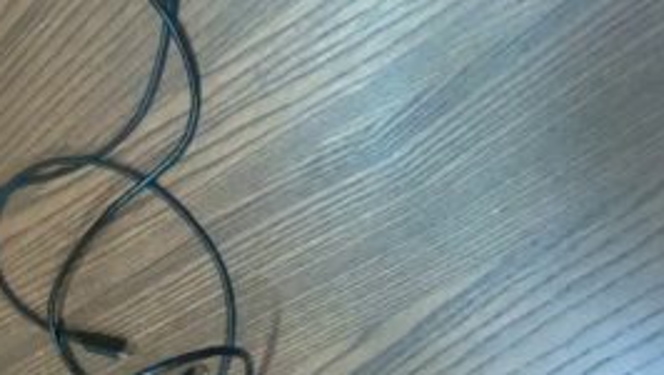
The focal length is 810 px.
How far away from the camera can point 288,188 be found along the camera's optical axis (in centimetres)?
44.4

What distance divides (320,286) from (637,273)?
0.153 metres

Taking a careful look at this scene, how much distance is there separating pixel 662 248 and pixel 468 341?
0.102 metres

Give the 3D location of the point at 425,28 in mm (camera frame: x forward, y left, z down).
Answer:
(413, -45, -79)

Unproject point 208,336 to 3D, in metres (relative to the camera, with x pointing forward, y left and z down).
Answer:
(0.472, 0.073, 0.086)

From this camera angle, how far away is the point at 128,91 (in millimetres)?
451

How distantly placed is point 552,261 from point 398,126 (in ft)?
0.323

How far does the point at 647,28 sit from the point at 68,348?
36.4cm

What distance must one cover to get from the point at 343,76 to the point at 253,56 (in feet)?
0.162

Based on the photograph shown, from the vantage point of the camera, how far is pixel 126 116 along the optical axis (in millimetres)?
454

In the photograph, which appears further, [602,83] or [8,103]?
[8,103]

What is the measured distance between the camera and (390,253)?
0.441m

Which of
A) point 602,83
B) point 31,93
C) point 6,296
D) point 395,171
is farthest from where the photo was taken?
point 6,296

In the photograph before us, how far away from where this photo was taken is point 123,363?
48.7 centimetres

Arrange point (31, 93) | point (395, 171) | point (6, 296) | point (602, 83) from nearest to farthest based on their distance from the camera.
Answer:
point (602, 83) < point (395, 171) < point (31, 93) < point (6, 296)

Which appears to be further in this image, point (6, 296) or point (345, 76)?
point (6, 296)

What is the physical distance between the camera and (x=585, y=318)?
1.406ft

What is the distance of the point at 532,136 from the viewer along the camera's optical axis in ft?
1.360

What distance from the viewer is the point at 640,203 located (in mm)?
412

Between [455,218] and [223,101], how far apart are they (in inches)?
5.34

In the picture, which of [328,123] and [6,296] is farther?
[6,296]

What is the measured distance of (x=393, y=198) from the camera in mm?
434

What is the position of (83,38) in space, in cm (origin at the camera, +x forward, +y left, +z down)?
(45.0, 14.4, -8.6)
